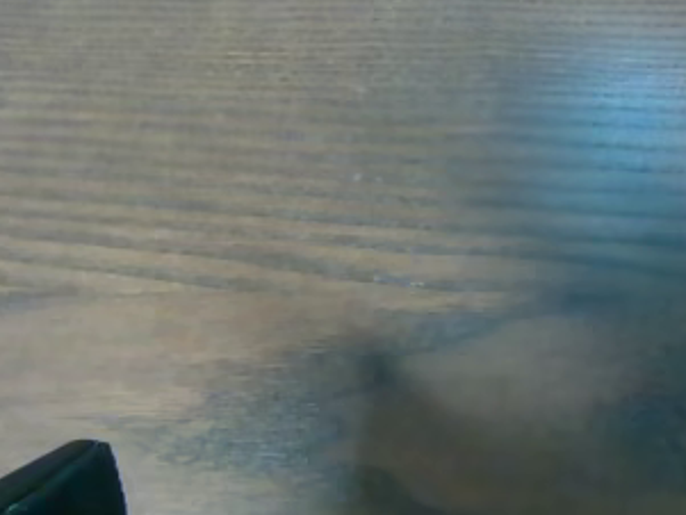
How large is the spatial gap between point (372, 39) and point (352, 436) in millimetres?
123

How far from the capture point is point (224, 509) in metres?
0.187

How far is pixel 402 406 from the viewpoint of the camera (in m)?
0.188

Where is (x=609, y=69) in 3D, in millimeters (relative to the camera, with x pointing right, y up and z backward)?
(81, 57, -214)

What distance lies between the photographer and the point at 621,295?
187 millimetres

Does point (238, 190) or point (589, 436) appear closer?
point (589, 436)

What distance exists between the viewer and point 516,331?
18.9 cm

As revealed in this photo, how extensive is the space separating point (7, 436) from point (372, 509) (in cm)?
9.6

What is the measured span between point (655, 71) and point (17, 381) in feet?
0.656

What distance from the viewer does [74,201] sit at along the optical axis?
0.755 feet

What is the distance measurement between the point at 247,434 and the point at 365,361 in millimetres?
34

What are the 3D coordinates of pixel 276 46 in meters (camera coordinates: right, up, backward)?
(-0.021, 0.068, -0.239)

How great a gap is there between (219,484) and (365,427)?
38mm

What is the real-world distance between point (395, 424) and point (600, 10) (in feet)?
0.469

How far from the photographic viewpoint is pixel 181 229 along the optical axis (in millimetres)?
220

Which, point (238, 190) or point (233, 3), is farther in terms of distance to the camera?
point (233, 3)

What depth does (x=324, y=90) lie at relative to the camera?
0.230 m

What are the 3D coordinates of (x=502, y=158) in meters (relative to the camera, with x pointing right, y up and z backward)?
(0.046, 0.029, -0.209)

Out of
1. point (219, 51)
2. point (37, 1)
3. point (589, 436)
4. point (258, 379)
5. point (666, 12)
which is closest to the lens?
point (589, 436)

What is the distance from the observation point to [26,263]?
22.5cm

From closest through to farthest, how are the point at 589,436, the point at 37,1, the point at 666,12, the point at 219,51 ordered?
the point at 589,436 → the point at 666,12 → the point at 219,51 → the point at 37,1

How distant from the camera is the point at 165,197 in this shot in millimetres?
225

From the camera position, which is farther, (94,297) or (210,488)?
(94,297)
